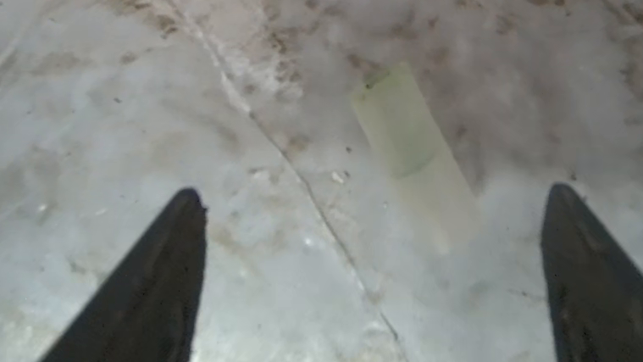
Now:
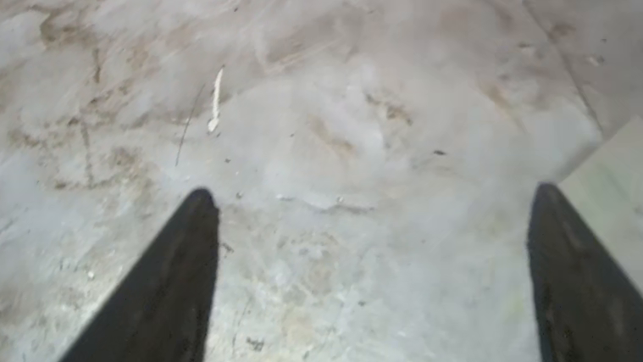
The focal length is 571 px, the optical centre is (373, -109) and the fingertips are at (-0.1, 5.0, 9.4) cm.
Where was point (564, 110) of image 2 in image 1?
[307, 245]
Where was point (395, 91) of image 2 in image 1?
[104, 252]
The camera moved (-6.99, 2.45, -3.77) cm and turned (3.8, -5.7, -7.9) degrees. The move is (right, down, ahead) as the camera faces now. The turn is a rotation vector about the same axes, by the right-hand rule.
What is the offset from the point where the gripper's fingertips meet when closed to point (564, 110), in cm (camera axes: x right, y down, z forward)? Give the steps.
Match in image 1: (307, 245)
Lens distortion: small
Without the rotation = (307, 245) rotated by (-3.8, 5.7, 7.9) degrees = (310, 286)
Shift in x = 310 − 564 = -254 px
Pixels from centre = 310 − 373 = -63 px
Depth = (focal length × move right − pixels from centre × move ahead) ÷ shift = (571 × (-6.99) − (-63) × (-3.77)) ÷ (-254) = (-3991.29 − 237.51) ÷ (-254) = -4228.8 ÷ (-254) = 16.6 cm
Right of the camera ≈ 5.6 cm
Down from the camera ≈ 6.0 cm
Offset = (right, down, depth) − fingertips = (5.6, 6.0, 16.6) − (-0.1, 5.0, 9.4) = (5.7, 1.0, 7.2) cm
Between the fingers? no
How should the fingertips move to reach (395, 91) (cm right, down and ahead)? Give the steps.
Match in image 1: (104, 252)
Lens distortion: small
Without the rotation = (104, 252) rotated by (-3.8, 5.7, 7.9) degrees = (112, 252)
Shift in x = 112 − 395 = -283 px
Pixels from centre = 112 − 373 = -261 px
Depth = (focal length × move right − pixels from centre × move ahead) ÷ shift = (571 × (-6.99) − (-261) × (-3.77)) ÷ (-283) = (-3991.29 − 983.97) ÷ (-283) = -4975.26 ÷ (-283) = 17.6 cm
Right of the camera ≈ 0.7 cm
Down from the camera ≈ 5.8 cm
Offset = (right, down, depth) − fingertips = (0.7, 5.8, 17.6) − (-0.1, 5.0, 9.4) = (0.8, 0.8, 8.2) cm
Between the fingers? no
